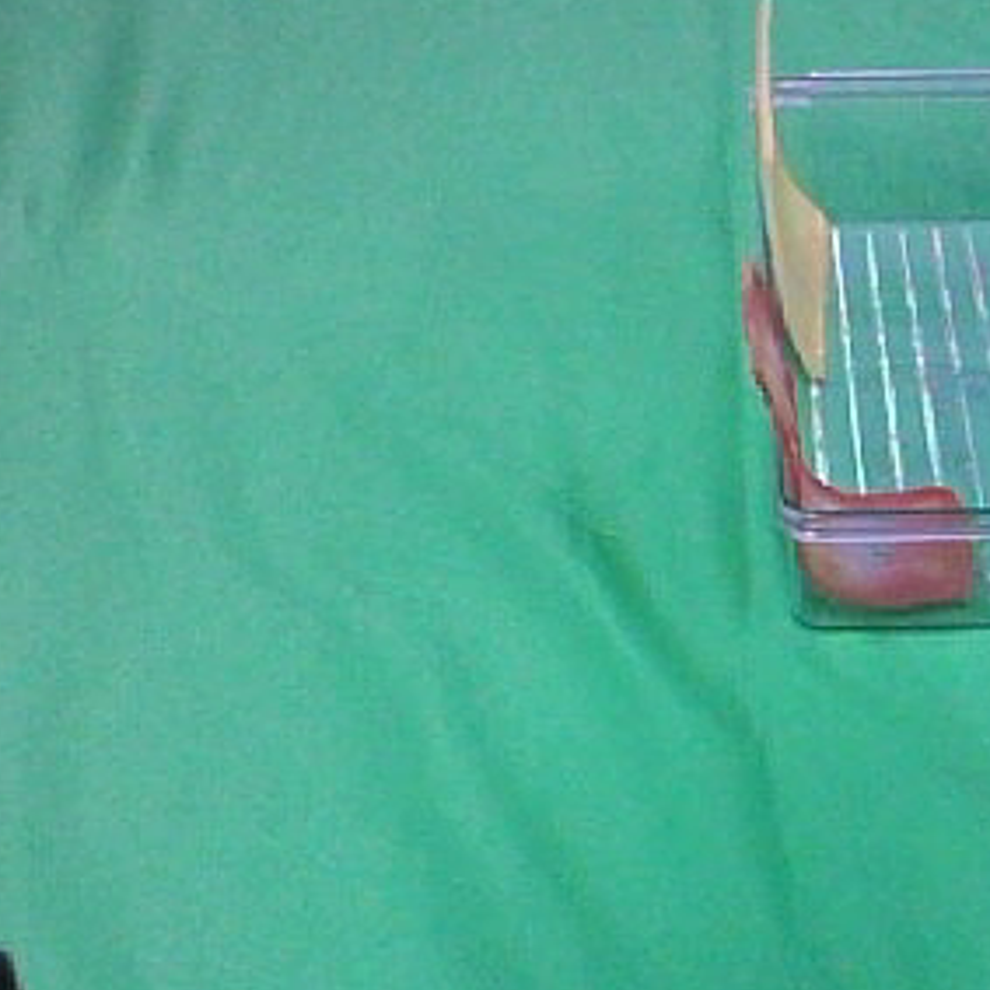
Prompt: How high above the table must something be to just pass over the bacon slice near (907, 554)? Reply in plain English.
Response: Its top is 41 millimeters up.

